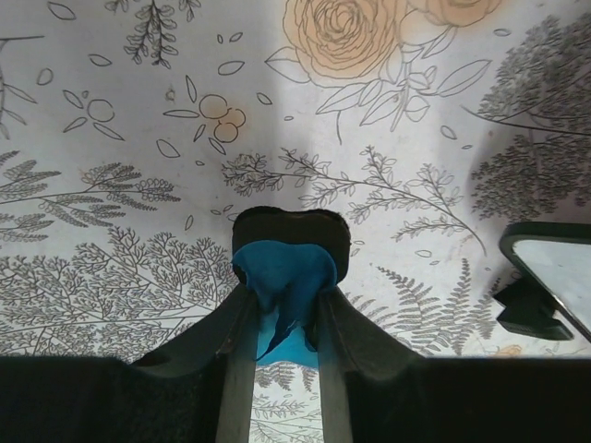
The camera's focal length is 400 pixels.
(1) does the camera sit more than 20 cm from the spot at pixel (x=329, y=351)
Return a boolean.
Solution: False
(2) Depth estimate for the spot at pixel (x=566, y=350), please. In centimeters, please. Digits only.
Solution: 25
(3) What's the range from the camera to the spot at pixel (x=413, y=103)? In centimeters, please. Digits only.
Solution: 14
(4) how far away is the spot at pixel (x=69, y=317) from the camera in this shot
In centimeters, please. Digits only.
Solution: 18
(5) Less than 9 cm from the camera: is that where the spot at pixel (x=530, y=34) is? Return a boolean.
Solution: False
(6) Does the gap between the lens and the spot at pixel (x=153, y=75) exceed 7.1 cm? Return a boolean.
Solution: True
